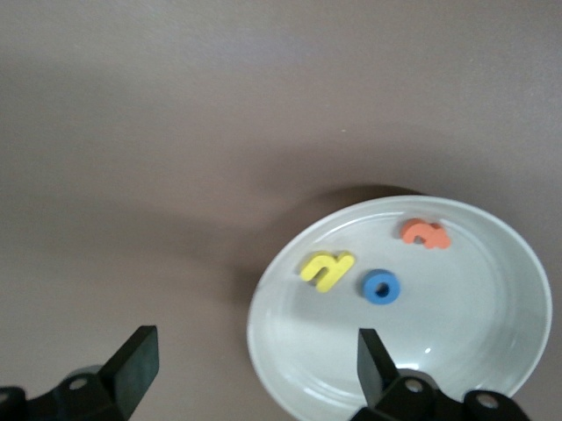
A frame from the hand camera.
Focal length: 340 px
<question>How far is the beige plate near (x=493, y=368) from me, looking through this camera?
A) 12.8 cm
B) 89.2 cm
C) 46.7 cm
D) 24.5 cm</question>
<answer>D)</answer>
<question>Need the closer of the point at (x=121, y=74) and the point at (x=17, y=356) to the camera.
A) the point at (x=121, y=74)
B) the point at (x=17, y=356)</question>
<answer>A)</answer>
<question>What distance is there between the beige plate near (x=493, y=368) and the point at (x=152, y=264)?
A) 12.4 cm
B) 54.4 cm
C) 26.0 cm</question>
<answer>C)</answer>
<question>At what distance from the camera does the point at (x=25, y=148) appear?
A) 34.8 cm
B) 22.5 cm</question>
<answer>B)</answer>
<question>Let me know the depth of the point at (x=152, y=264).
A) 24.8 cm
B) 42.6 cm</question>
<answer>A)</answer>
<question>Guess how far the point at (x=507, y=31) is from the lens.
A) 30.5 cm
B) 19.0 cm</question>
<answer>B)</answer>
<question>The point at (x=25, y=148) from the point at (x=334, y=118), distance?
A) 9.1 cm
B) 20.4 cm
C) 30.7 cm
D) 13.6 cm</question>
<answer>B)</answer>
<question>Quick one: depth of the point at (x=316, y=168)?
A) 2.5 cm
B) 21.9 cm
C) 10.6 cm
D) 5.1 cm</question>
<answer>B)</answer>
